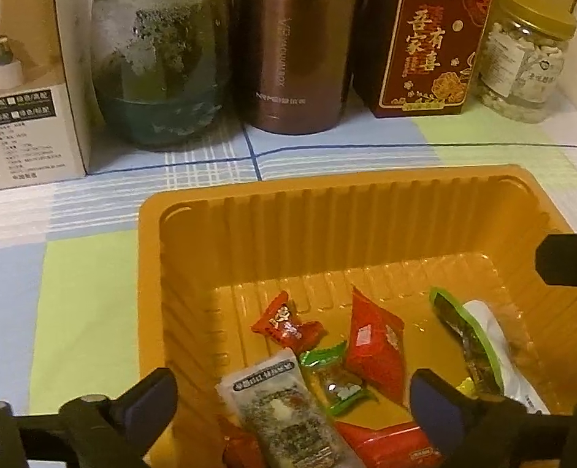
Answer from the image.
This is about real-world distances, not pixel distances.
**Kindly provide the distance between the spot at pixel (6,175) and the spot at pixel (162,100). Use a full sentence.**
Between the spot at pixel (6,175) and the spot at pixel (162,100), the distance is 0.148 m.

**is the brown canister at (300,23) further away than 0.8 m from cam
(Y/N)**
N

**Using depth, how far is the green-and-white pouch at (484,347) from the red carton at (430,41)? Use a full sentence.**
The estimated distance from the red carton at (430,41) to the green-and-white pouch at (484,347) is 0.290 m.

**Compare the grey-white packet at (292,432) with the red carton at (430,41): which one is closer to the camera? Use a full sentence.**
Between the grey-white packet at (292,432) and the red carton at (430,41), the one that comes first in depth is the grey-white packet.

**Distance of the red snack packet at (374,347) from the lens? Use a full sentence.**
Measured from the camera, the red snack packet at (374,347) is 0.236 m away.

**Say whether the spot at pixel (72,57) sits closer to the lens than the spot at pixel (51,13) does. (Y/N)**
N

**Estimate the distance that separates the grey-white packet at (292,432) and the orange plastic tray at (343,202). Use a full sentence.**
The grey-white packet at (292,432) and the orange plastic tray at (343,202) are 0.142 m apart.

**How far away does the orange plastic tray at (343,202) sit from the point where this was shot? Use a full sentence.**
From the viewpoint of this photo, the orange plastic tray at (343,202) is 0.285 m away.

